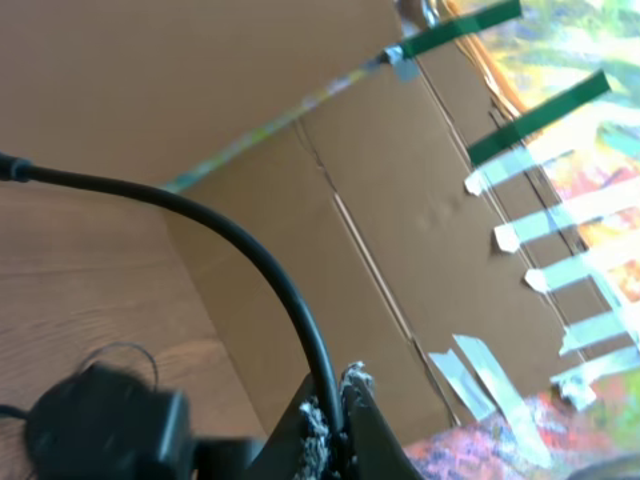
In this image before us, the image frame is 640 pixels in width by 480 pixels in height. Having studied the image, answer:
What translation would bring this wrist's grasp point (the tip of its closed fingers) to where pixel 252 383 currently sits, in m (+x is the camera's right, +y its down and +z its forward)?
(-0.171, 0.326, 1.001)

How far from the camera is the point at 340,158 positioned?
103.0cm

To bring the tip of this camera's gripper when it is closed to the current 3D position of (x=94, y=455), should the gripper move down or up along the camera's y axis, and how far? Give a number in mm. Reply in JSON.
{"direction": "down", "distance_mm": 60}

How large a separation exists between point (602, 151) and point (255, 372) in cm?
93.3

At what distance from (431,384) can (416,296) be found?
20.1cm

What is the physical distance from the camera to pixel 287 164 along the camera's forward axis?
107.4 cm

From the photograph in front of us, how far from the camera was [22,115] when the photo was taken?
64.8 cm

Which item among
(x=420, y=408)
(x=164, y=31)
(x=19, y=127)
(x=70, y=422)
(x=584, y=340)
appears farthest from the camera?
(x=420, y=408)

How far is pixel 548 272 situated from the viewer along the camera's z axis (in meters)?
0.894

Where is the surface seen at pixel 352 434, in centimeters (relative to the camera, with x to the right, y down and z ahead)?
(0.5, 3.0, 6.6)

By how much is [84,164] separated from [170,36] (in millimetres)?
346

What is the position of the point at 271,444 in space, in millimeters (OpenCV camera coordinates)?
(-7, 30, 63)

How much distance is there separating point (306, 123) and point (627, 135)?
0.696m

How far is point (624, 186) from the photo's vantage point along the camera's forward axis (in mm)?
852

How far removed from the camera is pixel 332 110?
103.7 cm

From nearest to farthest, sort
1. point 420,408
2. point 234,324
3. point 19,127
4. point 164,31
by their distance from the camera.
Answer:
1. point 164,31
2. point 19,127
3. point 420,408
4. point 234,324

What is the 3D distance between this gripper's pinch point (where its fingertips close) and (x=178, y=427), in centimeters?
15.3

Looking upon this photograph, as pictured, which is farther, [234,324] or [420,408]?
[234,324]

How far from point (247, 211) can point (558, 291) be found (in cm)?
74.0

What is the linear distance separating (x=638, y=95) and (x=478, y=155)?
0.331m

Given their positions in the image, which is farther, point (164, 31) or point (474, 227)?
point (474, 227)

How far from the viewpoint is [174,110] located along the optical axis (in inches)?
31.89

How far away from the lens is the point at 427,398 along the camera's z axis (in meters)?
0.969

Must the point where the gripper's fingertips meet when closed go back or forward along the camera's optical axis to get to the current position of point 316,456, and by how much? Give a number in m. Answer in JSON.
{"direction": "back", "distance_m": 0.029}

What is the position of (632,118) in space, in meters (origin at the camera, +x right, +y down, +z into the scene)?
(0.637, -0.248, 0.847)

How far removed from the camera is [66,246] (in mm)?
833

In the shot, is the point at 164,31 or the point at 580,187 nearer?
the point at 164,31
